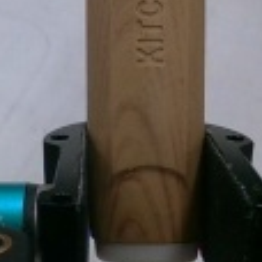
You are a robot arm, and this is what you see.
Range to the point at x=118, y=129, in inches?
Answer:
3.6 in
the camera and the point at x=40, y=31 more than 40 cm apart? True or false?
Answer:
false
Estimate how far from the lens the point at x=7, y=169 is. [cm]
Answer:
26.1 cm
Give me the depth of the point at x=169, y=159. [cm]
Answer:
9.3 cm
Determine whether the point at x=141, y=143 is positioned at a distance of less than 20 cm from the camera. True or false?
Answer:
true
